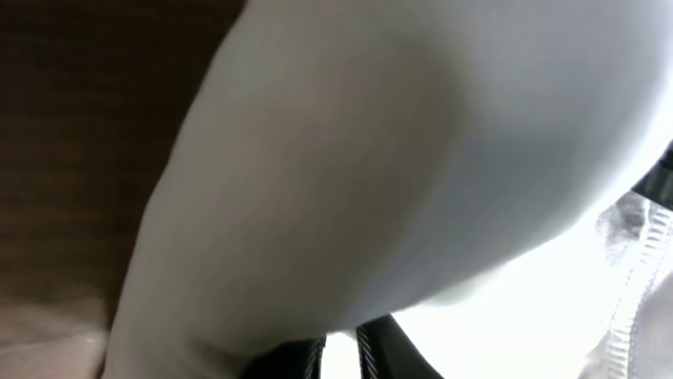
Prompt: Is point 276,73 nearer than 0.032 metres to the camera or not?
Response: Nope

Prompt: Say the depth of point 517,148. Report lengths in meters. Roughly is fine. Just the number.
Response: 0.09

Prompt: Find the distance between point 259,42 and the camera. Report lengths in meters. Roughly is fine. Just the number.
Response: 0.07

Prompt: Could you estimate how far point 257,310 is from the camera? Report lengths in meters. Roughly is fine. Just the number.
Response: 0.08

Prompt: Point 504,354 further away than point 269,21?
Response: Yep

